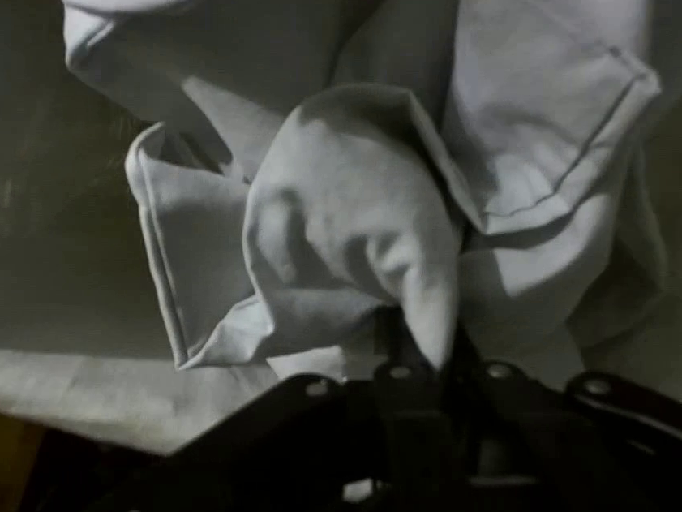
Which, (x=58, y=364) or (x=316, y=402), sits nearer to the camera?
(x=316, y=402)

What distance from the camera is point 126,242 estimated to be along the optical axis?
0.268m

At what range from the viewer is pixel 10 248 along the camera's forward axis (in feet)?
0.744

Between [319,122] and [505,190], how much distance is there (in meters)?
0.048

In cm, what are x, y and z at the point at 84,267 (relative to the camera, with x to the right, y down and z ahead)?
(-10.9, 0.5, 24.8)

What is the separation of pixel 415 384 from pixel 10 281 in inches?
6.87

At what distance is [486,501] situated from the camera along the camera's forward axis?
0.283 feet

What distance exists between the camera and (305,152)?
0.450 feet

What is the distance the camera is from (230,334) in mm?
158

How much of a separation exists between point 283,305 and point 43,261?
137 millimetres

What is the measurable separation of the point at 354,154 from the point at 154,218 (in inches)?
2.04

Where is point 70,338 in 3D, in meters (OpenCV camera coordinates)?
(-0.104, 0.032, 0.223)

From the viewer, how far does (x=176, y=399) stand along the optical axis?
0.730ft

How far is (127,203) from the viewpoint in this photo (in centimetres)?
27.8

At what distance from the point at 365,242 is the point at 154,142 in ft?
0.207

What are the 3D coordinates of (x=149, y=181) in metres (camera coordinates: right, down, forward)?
(-0.047, -0.018, 0.145)

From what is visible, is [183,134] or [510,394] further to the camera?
[183,134]

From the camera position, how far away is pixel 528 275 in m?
0.148

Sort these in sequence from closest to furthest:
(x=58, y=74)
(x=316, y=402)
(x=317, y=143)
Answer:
(x=316, y=402), (x=317, y=143), (x=58, y=74)

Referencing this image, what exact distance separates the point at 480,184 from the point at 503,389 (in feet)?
0.172

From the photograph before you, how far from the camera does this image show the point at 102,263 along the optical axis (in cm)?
25.4

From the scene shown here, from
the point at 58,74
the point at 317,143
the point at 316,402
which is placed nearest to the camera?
the point at 316,402

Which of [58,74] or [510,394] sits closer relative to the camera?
[510,394]
